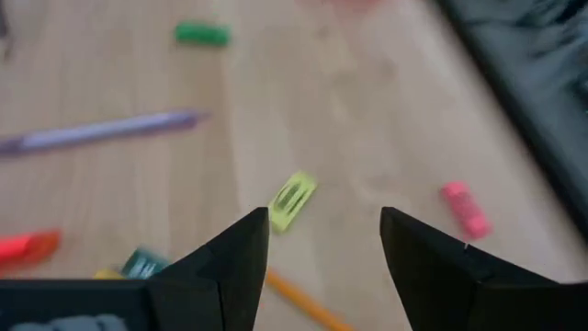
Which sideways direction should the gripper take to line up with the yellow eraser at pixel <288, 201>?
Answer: Left
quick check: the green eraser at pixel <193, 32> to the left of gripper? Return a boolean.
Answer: True
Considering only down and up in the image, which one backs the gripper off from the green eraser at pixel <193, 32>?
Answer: Down
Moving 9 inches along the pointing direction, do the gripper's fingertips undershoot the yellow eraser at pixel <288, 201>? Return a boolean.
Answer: False
